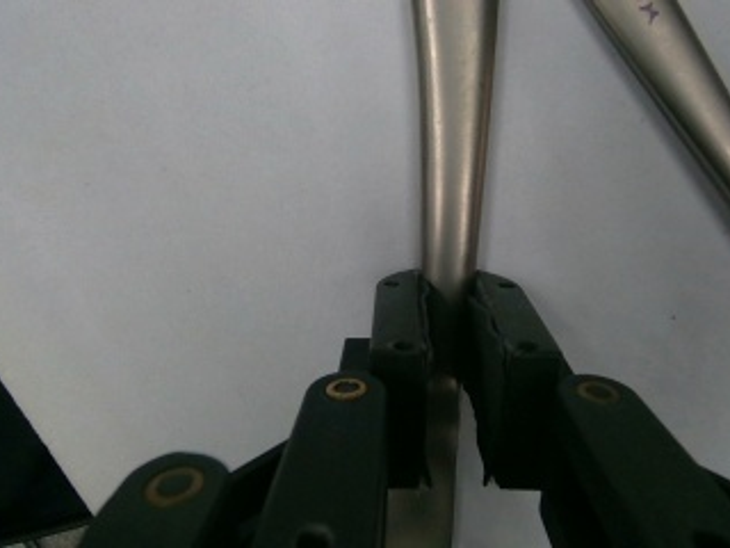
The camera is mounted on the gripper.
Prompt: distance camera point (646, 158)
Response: 92 millimeters

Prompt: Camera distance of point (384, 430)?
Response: 62 millimeters

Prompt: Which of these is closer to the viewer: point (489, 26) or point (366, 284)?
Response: point (489, 26)

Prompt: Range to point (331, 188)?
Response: 98 millimeters

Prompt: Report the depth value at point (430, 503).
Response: 97 millimeters

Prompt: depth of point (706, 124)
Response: 87 millimeters

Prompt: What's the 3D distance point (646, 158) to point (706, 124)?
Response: 11 millimeters

